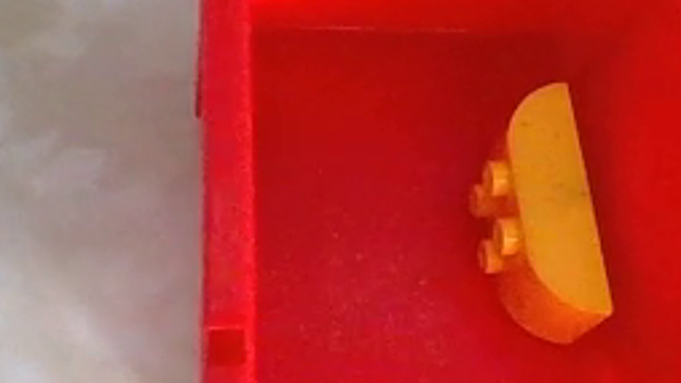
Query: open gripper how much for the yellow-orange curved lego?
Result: 0.026 m
